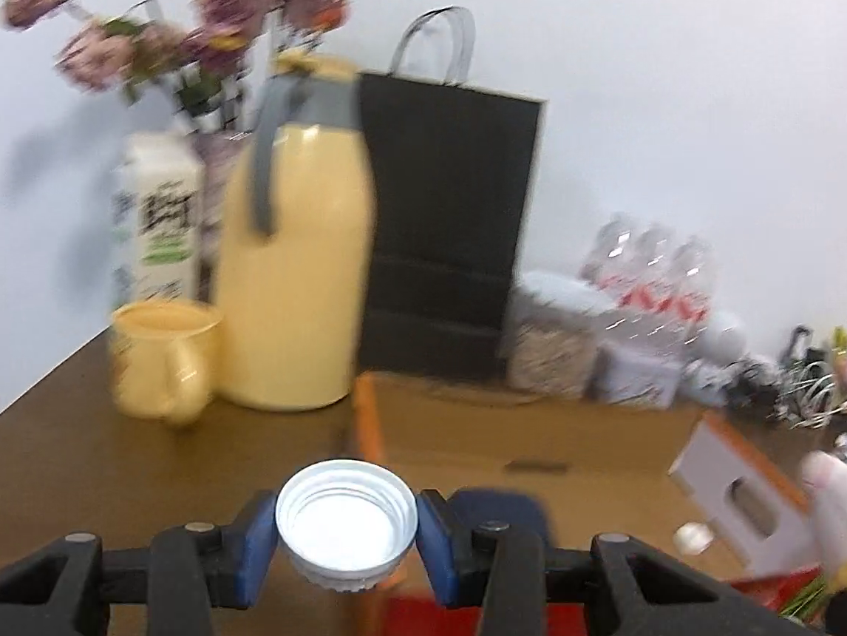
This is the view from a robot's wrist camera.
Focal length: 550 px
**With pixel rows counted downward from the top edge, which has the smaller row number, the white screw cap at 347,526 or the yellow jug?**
the yellow jug

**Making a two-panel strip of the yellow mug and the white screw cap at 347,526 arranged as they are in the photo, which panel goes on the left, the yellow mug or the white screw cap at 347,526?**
the yellow mug

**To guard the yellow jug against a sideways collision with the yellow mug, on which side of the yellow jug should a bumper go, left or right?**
left

